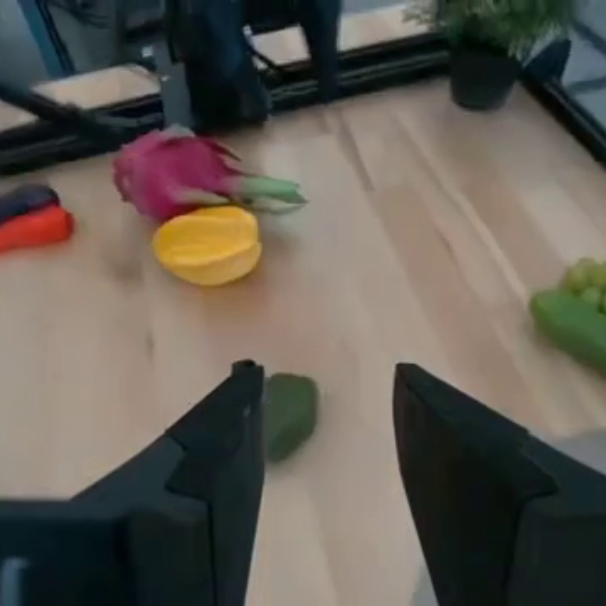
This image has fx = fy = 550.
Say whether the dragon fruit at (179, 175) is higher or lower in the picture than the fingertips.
higher

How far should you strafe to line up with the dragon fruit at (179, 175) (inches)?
left: 3.7

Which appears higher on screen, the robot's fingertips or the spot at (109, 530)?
the robot's fingertips

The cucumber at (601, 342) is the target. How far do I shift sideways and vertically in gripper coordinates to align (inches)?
right: 9.4, down: 4.5

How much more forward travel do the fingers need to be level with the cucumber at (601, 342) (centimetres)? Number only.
27.4

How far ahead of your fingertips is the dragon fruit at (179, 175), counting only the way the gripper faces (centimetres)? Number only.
41.8

